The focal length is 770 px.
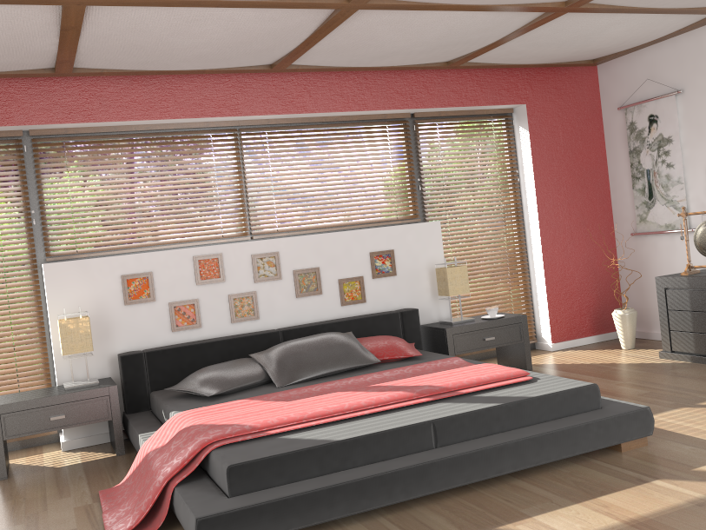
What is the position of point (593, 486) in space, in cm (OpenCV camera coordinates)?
(100, 92, 322)

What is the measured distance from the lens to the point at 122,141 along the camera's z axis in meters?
5.37

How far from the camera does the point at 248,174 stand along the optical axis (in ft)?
19.0

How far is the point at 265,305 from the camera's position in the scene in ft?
17.9

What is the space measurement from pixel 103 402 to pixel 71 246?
1210 mm

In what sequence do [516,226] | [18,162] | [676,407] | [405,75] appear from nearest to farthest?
[676,407]
[18,162]
[405,75]
[516,226]

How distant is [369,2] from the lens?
4.05 metres

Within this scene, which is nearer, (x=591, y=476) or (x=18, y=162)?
(x=591, y=476)

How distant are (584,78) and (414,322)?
2778mm

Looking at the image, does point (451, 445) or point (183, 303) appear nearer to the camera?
point (451, 445)

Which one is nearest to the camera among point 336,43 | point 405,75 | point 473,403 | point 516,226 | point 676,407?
point 473,403

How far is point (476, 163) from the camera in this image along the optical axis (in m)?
6.49

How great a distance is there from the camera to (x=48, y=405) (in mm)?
4498

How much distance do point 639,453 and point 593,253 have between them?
3378 mm

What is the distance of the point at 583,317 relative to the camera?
6671mm

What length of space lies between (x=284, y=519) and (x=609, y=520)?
121 centimetres

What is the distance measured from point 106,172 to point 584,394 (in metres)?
3.49

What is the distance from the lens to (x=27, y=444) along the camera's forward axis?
5145 mm

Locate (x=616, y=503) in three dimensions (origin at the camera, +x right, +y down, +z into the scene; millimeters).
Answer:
(1027, 927, 3002)

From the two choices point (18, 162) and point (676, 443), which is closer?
point (676, 443)

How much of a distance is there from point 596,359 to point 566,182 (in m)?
1.59

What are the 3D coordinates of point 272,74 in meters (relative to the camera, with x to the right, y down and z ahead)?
(-0.59, -1.39, 5.61)

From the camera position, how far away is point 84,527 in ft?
11.3
